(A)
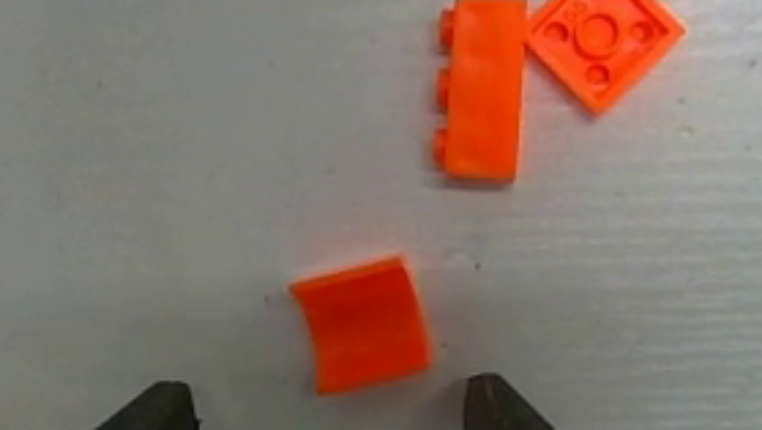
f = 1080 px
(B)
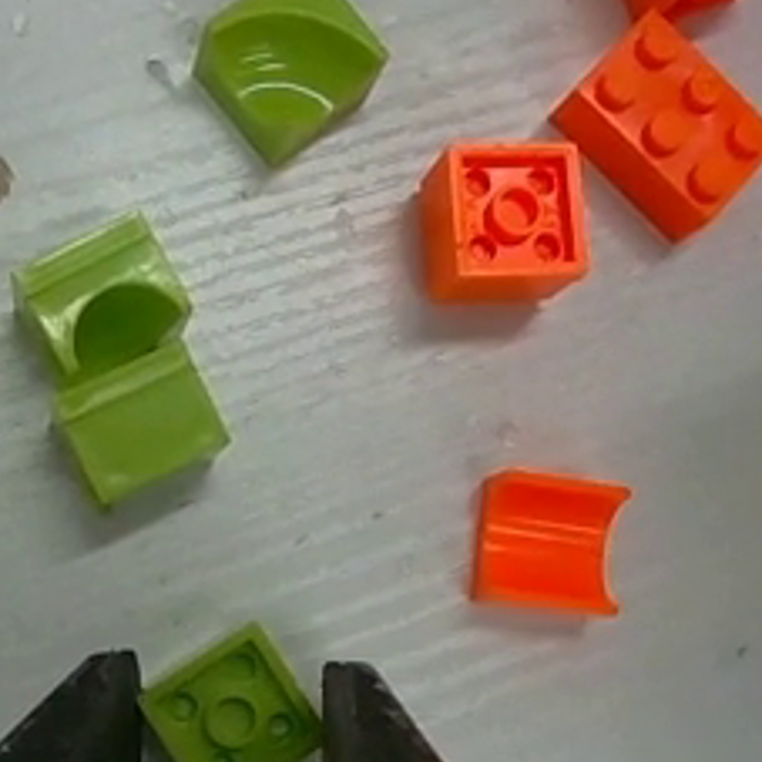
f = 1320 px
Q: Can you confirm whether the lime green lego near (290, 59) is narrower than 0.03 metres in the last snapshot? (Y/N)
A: Y.
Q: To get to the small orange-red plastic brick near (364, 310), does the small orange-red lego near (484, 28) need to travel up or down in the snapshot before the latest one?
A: Down.
